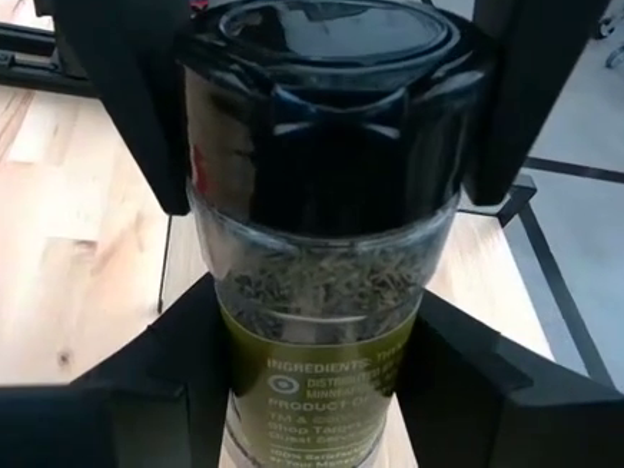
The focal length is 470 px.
From the lens, the olive label at <251, 382> is about 3 inches away.
